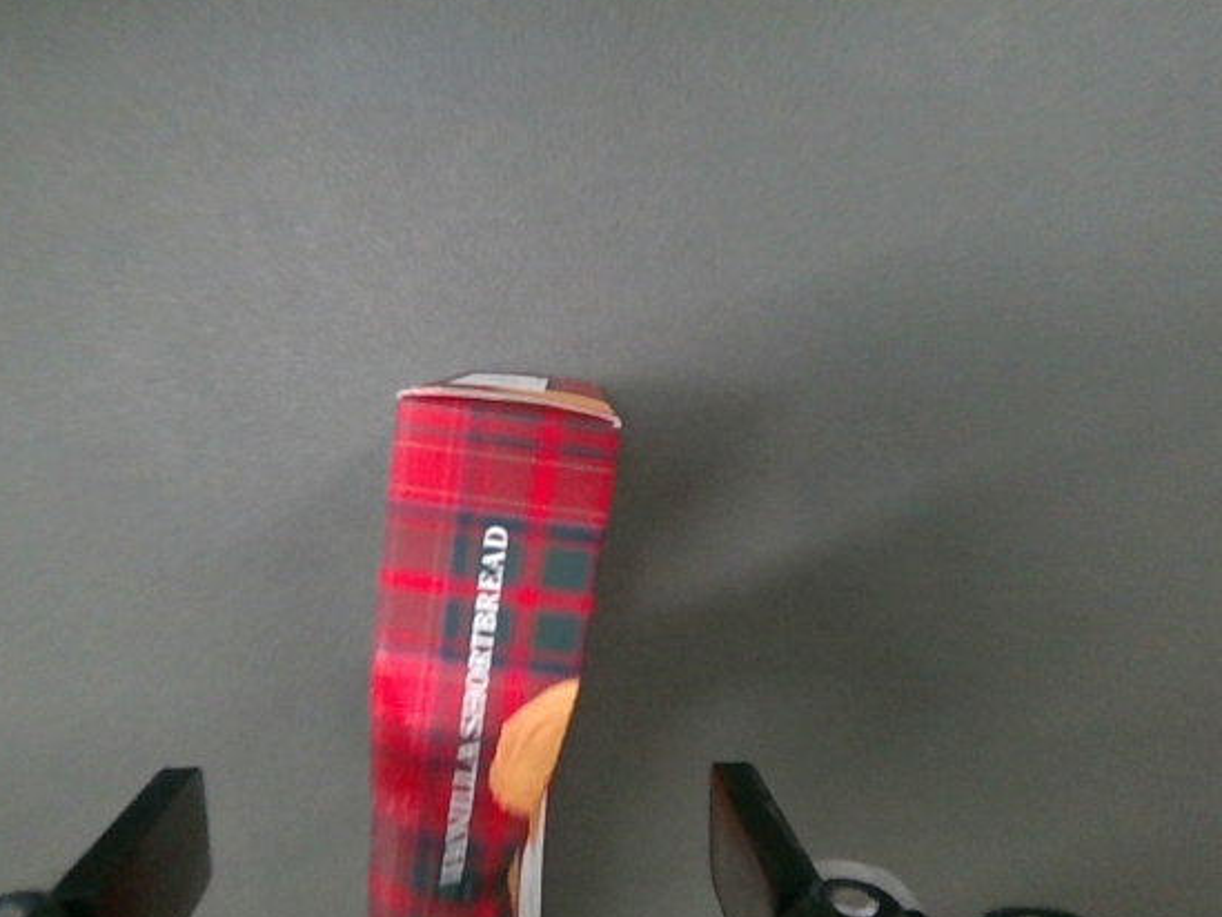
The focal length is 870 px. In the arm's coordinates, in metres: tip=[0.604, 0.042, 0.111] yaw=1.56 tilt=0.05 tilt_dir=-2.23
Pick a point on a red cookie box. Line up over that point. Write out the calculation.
Red cookie box: pixel (490, 717)
Where the gripper would land: (451, 771)
Offset right in the image ~ 0.008 m
Offset up in the image ~ 0.013 m
Image right, in the arm's axes = (cos(yaw), sin(yaw)) = (cos(1.56), sin(1.56)) = (0.011, 1.000)
Image up, in the arm's axes = (-sin(yaw), cos(yaw)) = (-1.000, 0.011)
Move = offset right * image right + offset up * image up = 0.008 * (0.011, 1.000) + 0.013 * (-1.000, 0.011) = (-0.013, 0.008) m
New position = tip + move = (0.604, 0.042) + (-0.013, 0.008) = (0.591, 0.050) m
Length of the move = sqrt((-0.013)**2 + 0.008**2) = 0.015 m
Lined up already (within 0.02 m)? 0.015 < 0.02, so yes
